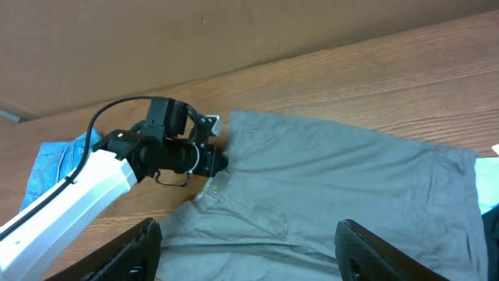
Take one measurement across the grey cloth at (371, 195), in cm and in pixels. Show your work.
Real size ≈ 55.1 cm
Edge pixels: (197, 195), (476, 196)
Size in the image = √((476 - 197)² + (196 - 195)²) = 279 px
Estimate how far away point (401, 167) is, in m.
0.51
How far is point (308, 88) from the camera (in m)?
0.65
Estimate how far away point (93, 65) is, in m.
0.66
